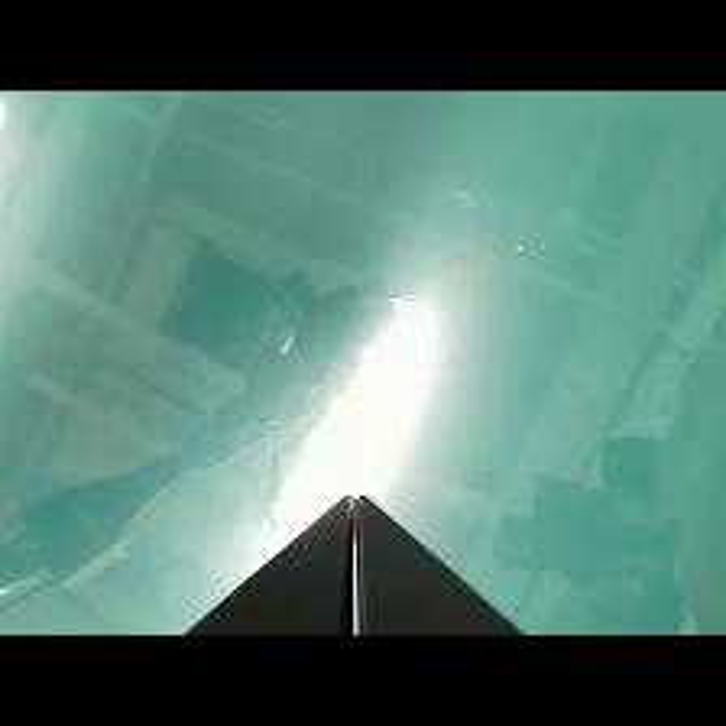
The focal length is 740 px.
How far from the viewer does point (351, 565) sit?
0.477 ft

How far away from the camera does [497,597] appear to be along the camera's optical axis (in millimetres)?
320

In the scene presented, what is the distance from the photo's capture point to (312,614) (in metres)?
0.111

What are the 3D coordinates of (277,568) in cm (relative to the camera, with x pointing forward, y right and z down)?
(12.7, -0.7, 2.8)

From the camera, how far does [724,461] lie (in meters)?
0.302

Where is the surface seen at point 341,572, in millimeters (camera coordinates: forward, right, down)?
(135, 5, 31)

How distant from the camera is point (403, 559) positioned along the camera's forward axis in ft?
0.425

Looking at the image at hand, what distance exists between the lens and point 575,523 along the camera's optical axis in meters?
0.321

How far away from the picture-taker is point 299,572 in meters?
0.125

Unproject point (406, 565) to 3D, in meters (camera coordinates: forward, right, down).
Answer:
(0.127, 0.016, 0.028)

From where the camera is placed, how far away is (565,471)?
0.323 m

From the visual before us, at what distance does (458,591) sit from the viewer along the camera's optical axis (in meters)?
0.118
